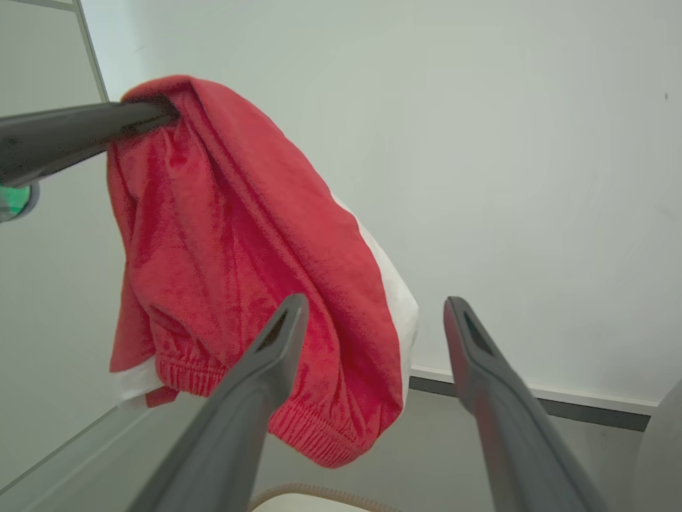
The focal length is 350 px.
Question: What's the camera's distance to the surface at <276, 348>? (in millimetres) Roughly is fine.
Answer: about 88mm

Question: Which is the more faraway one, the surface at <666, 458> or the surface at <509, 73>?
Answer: the surface at <509, 73>

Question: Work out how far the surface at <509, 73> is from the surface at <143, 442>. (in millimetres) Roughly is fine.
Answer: about 1066mm

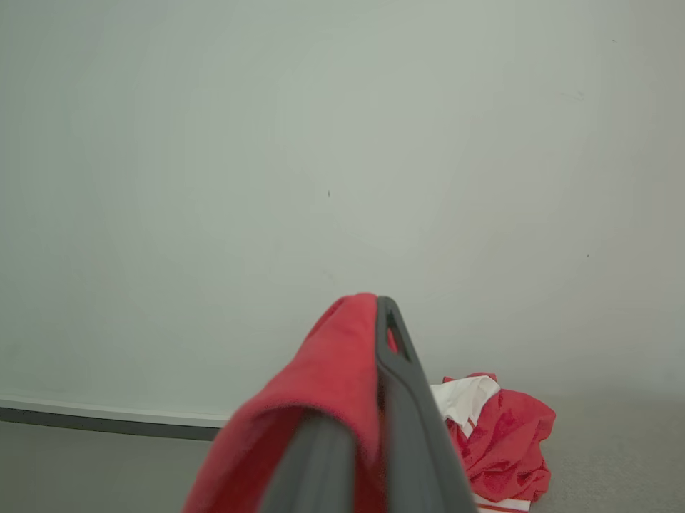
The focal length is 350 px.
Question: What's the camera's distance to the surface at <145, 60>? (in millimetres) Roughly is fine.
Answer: about 620mm

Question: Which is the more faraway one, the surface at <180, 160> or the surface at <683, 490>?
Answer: the surface at <180, 160>

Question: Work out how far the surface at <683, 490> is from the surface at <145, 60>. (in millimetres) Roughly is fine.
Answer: about 953mm

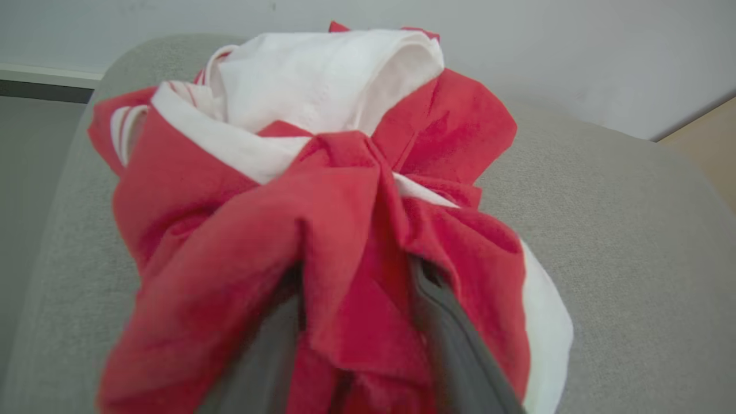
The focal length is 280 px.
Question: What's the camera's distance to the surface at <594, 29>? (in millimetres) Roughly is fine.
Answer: about 443mm

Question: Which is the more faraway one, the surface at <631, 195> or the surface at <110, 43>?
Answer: the surface at <110, 43>

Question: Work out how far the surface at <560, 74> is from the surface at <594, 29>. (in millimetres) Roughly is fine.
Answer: about 87mm

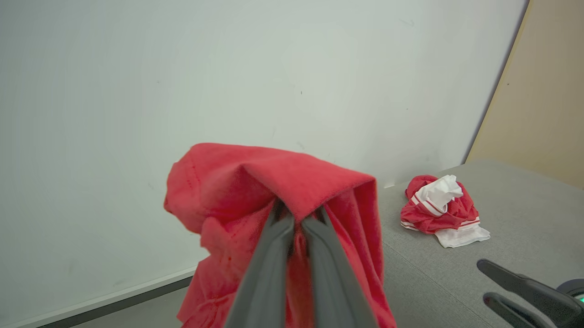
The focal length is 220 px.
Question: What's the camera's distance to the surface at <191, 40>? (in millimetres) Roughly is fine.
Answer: about 454mm

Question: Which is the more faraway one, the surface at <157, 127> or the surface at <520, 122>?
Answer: the surface at <520, 122>

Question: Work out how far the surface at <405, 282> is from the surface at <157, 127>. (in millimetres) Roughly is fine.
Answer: about 629mm

